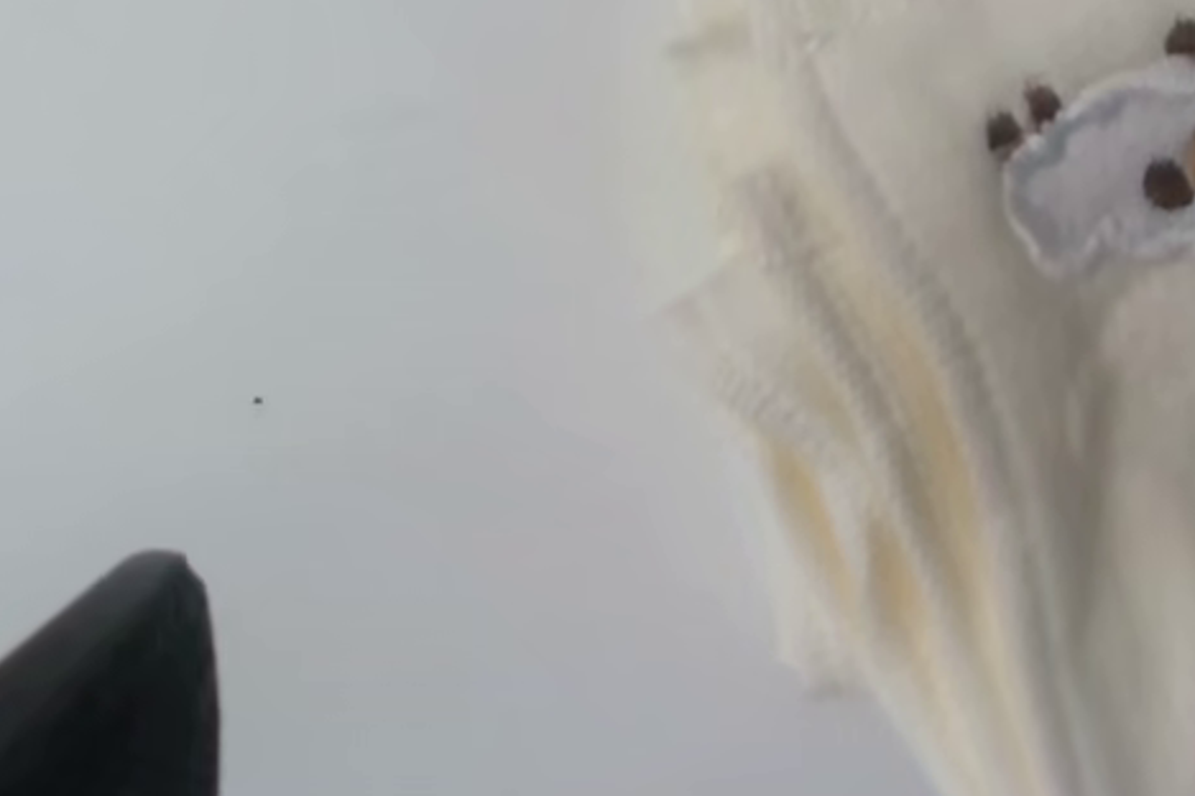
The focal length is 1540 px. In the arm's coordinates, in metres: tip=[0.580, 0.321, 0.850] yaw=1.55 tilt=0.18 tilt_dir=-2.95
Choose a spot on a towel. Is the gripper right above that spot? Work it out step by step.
Towel: pixel (1058, 52)
Where the gripper would land: (699, 252)
Error right in the image ≈ 0.051 m
Error up in the image ≈ 0.031 m
Image right, in the arm's axes = (cos(yaw), sin(yaw)) = (cos(1.55), sin(1.55)) = (0.021, 1.000)
Image up, in the arm's axes = (-sin(yaw), cos(yaw)) = (-1.000, 0.021)
Move = error right · image right + error up · image up = 0.051 · (0.021, 1.000) + 0.031 · (-1.000, 0.021) = (-0.030, 0.052) m
Goal = tip + move = (0.580, 0.321) + (-0.030, 0.052) = (0.550, 0.373) m
Distance to move = √((-0.030)² + 0.052²) = 0.060 m
Lined up (within 0.02 m)? 0.060 ≥ 0.02, so no
